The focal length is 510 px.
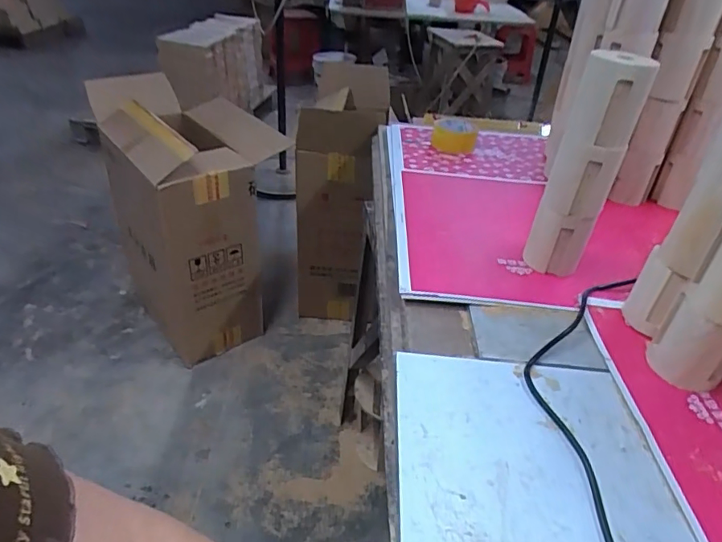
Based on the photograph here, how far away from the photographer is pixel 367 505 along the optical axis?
1153 millimetres

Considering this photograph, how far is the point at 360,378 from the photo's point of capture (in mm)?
1201

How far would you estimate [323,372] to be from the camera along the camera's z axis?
4.876ft

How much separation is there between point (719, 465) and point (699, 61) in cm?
69.3

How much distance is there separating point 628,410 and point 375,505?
73.9cm

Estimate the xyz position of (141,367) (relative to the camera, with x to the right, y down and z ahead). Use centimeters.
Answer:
(-62.8, 27.4, 145.8)

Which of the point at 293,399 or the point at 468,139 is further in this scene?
the point at 293,399

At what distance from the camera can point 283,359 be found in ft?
4.968

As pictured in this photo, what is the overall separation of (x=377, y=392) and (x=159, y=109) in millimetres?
1053

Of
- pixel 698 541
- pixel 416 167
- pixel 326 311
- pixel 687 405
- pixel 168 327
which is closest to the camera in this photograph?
pixel 698 541

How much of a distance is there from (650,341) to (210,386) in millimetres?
1114

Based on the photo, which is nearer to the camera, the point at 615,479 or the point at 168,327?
the point at 615,479

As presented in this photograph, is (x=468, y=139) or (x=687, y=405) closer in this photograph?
(x=687, y=405)

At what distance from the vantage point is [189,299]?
4.578 feet

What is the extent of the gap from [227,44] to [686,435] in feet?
8.155

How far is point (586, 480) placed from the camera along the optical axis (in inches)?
19.03

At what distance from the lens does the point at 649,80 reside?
0.629 metres

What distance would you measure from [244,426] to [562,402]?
94.6 cm

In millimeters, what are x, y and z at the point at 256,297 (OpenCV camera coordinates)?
(-297, 75, 1458)

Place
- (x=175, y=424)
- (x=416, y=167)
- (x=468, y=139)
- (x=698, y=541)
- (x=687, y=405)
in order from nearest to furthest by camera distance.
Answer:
(x=698, y=541)
(x=687, y=405)
(x=416, y=167)
(x=468, y=139)
(x=175, y=424)

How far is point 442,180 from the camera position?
1048mm

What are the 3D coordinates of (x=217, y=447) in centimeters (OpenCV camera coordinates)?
(-35.3, 43.4, 125.5)

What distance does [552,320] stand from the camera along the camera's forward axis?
2.161 ft
